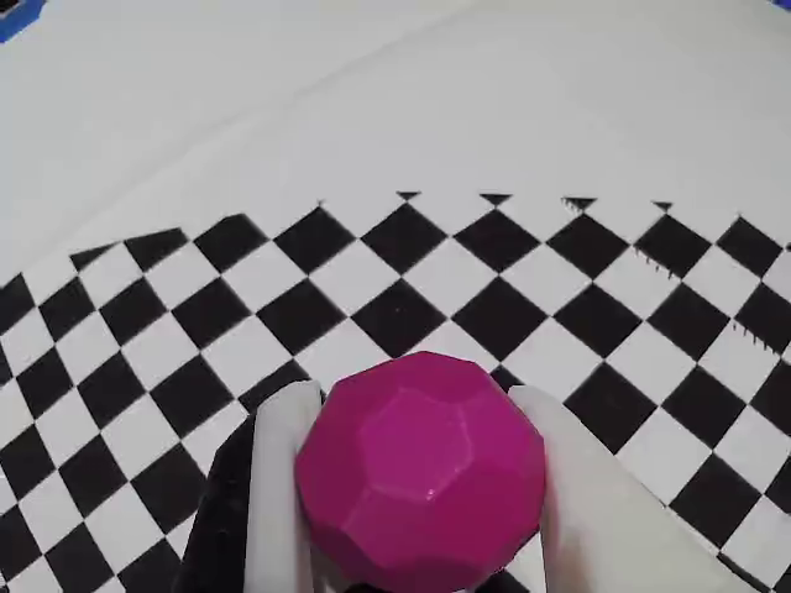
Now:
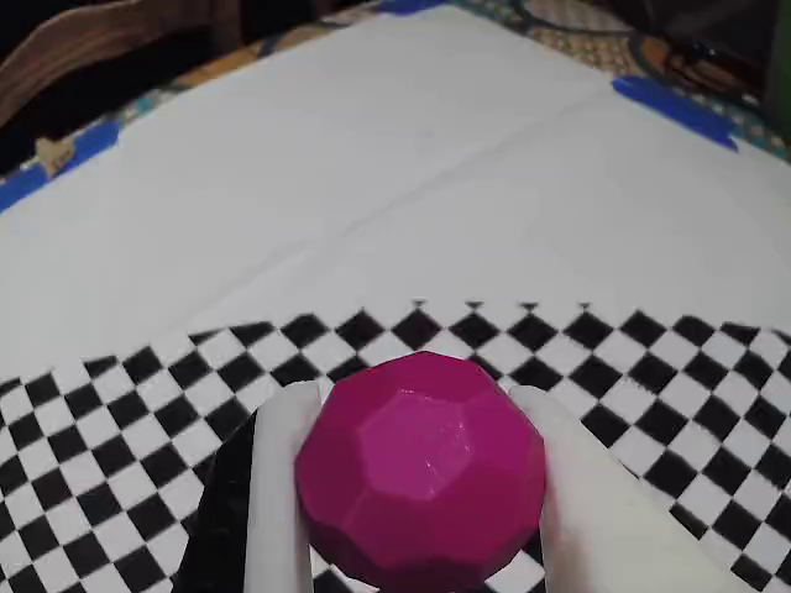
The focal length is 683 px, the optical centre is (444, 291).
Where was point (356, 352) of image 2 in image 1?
[307, 275]
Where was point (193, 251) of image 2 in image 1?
[94, 135]
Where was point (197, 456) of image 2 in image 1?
[66, 450]
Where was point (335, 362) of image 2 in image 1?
[274, 291]
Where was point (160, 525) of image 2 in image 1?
[21, 559]
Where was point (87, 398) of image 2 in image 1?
out of view
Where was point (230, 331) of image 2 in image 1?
[124, 247]
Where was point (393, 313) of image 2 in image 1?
[367, 211]
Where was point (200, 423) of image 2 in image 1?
[73, 395]
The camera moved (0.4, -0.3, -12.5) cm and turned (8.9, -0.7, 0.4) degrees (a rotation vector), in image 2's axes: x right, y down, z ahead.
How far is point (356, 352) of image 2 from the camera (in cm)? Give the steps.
Match in image 1: (307, 275)
Lens distortion: small
Corrected for the turn = (307, 275) rotated by (-8.9, 0.7, -0.4) degrees = (315, 382)
Shift in x = 315 − 356 = -41 px
Pixels from centre = 315 − 444 = -129 px
Depth = (focal length × move right − pixels from centre × move ahead) ÷ shift = (683 × 0.4 − (-129) × (-12.5)) ÷ (-41) = (273.2 − 1612.5) ÷ (-41) = -1339.3 ÷ (-41) = 32.7 cm
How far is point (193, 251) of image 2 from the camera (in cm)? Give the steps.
Match in image 1: (94, 135)
Lens distortion: too large to triangulate
Depth ≈ 37.5 cm
